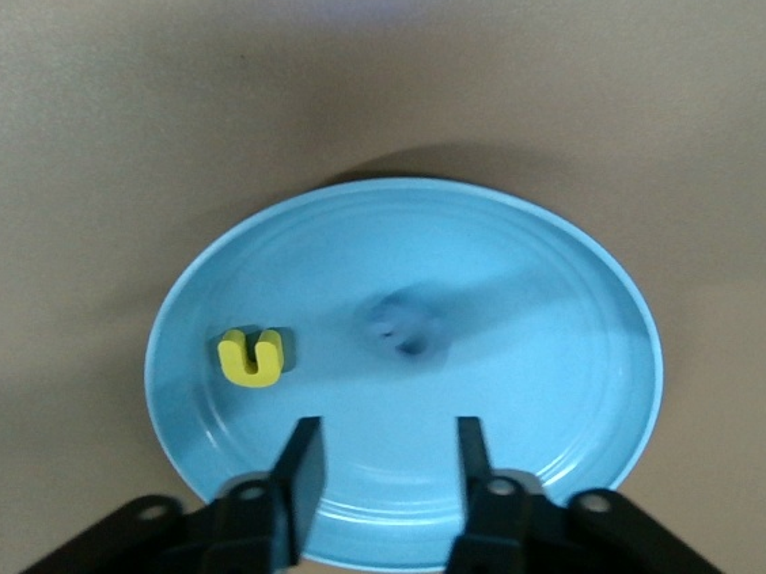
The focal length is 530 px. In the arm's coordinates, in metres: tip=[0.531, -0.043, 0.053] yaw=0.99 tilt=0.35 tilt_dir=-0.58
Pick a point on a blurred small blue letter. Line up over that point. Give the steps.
Blurred small blue letter: at (404, 329)
Going straight down, the gripper lands at: (395, 339)
Gap right in the picture: about 0.004 m
Gap up in the picture: about 0.005 m
Picture right, in the arm's axes = (cos(yaw), sin(yaw)) = (cos(0.99), sin(0.99)) = (0.549, 0.836)
Picture up, in the arm's axes = (-sin(yaw), cos(yaw)) = (-0.836, 0.549)
Move = gap right * picture right + gap up * picture up = 0.004 * (0.549, 0.836) + 0.005 * (-0.836, 0.549) = (-0.002, 0.006) m
Target = tip + move = (0.531, -0.043) + (-0.002, 0.006) = (0.529, -0.037) m
Length of the move = sqrt((-0.002)^2 + 0.006^2) = 0.006 m
Lined up before moving (within 0.02 m)? 0.006 < 0.02, so yes
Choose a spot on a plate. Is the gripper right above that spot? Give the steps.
Plate: at (557, 316)
Going straight down, the gripper lands at: (395, 339)
Gap right in the picture: about 0.065 m
Gap up in the picture: about 0.009 m
Picture right, in the arm's axes = (cos(yaw), sin(yaw)) = (cos(0.99), sin(0.99)) = (0.549, 0.836)
Picture up, in the arm's axes = (-sin(yaw), cos(yaw)) = (-0.836, 0.549)
Move = gap right * picture right + gap up * picture up = 0.065 * (0.549, 0.836) + 0.009 * (-0.836, 0.549) = (0.028, 0.059) m
Target = tip + move = (0.531, -0.043) + (0.028, 0.059) = (0.559, 0.016) m
Length of the move = sqrt(0.028^2 + 0.059^2) = 0.065 m
Lined up (within 0.02 m)? 0.065 >= 0.02, so no
